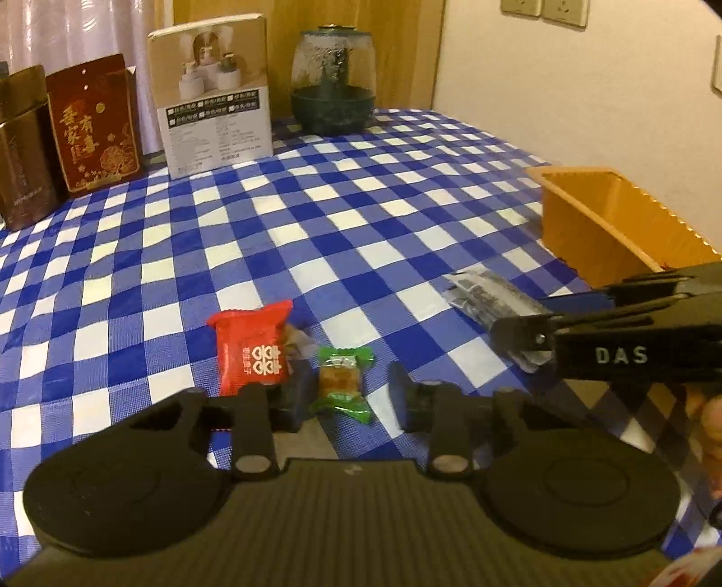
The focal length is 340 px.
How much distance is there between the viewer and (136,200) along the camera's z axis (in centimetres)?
31.4

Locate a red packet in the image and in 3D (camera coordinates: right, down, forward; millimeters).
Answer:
(253,348), at (-47, 30, 156)

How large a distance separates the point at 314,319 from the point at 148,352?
0.355 feet

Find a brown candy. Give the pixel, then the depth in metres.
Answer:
(296,341), 0.187 metres

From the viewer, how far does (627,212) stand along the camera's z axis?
0.309 metres

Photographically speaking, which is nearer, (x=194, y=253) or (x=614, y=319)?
(x=614, y=319)

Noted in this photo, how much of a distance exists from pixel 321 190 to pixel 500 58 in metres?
0.456

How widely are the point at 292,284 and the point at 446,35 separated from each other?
650 mm

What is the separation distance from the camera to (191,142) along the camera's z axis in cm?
34.1

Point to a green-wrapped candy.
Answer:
[343,384]

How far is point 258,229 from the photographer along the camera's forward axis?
279 millimetres

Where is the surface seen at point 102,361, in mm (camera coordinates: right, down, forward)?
(-157, 48, 166)

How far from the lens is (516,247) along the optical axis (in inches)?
11.02

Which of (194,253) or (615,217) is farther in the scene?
(615,217)

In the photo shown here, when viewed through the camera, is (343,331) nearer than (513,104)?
Yes

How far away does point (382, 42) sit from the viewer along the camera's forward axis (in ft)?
1.665

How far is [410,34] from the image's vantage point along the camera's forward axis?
518mm

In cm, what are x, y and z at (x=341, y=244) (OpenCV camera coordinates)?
(-0.8, -3.2, 26.7)

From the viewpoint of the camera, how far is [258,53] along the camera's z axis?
1.006ft

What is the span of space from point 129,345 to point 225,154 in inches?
10.92
